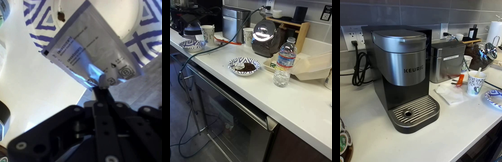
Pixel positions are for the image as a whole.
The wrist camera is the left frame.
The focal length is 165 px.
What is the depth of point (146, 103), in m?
1.509
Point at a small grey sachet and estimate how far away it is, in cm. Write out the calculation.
Pixel: (91, 49)
Opposite edges: (63, 26), (124, 81)
Size in pixels = √((124 − 63)² + (81 − 26)²) = 82 px
Actual size ≈ 7.5 cm
Depth = focal length × actual size ÷ size in pixels = 165 × 7.5 ÷ 82 = 15.1 cm
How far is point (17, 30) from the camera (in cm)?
23.8
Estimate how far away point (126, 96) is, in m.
1.509
